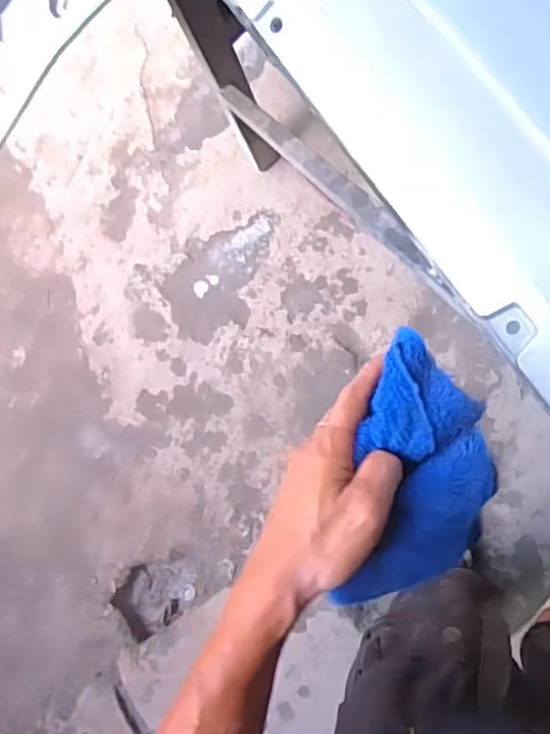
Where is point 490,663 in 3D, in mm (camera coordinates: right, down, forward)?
(167, 230, 475)

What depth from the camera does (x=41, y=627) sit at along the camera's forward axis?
1.464 metres

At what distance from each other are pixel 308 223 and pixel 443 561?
3.405 ft

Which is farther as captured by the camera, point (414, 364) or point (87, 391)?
point (87, 391)

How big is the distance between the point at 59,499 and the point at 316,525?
125.0 centimetres

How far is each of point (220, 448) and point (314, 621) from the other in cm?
40.4

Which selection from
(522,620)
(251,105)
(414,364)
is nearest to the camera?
(414,364)

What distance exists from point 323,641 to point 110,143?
1.149 metres

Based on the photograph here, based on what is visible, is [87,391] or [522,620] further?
[87,391]

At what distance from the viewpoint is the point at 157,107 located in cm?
145.4

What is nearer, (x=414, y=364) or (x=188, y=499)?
(x=414, y=364)

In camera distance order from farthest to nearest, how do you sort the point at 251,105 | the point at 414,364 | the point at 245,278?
the point at 245,278
the point at 251,105
the point at 414,364

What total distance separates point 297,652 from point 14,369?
34.56 inches

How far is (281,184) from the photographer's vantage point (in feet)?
4.508

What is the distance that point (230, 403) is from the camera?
4.516 feet

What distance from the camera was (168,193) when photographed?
1437 mm

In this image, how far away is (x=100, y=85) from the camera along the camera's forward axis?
1495 millimetres

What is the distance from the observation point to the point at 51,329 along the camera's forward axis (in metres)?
1.489

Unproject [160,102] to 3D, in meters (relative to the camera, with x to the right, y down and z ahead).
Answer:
(-0.245, -0.576, 1.454)

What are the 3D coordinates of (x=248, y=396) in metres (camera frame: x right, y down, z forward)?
(-0.054, 0.064, 1.365)

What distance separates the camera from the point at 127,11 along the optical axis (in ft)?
5.086

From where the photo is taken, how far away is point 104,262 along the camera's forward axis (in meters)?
1.462

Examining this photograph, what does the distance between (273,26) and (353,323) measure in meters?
0.852
